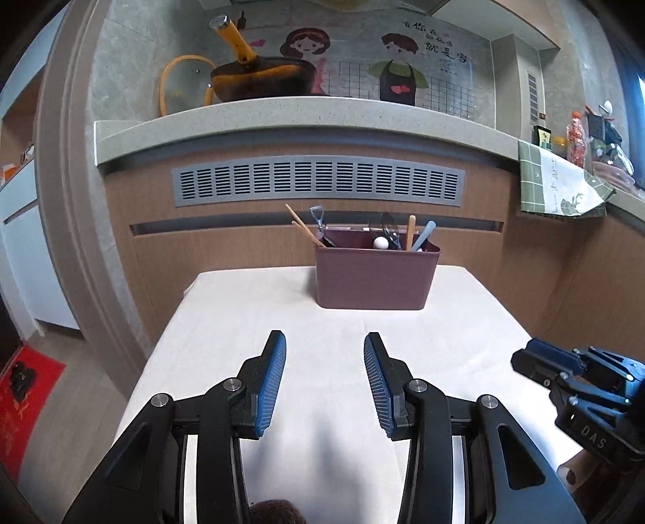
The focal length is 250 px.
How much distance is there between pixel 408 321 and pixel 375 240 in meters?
0.132

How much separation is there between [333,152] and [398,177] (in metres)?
0.131

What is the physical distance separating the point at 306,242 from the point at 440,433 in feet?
1.468

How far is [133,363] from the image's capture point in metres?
0.466

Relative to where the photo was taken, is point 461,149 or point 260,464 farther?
point 461,149

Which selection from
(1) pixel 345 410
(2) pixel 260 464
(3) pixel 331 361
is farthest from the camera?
(3) pixel 331 361

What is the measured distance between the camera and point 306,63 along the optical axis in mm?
462

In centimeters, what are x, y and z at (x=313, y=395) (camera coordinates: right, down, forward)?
(-1.0, 13.3, 24.6)

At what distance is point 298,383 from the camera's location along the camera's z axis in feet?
0.857

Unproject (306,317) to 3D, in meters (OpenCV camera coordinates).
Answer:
(-0.025, 0.067, 0.368)

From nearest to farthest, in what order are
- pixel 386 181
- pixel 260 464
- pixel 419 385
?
pixel 419 385
pixel 260 464
pixel 386 181

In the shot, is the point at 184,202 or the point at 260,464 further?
the point at 184,202

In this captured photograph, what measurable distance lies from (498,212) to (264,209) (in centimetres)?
52.9

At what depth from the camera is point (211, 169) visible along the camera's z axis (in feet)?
1.307

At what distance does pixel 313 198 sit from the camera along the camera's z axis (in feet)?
1.452

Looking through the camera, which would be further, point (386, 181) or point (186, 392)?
point (386, 181)

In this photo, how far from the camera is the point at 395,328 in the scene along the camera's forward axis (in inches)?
13.57

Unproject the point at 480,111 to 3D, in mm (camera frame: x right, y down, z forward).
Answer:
(749, -765, 817)

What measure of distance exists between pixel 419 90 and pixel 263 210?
0.907m

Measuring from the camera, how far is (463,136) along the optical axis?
0.372 m

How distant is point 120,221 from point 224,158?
0.298m

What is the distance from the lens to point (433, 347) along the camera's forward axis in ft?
1.007

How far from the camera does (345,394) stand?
248mm
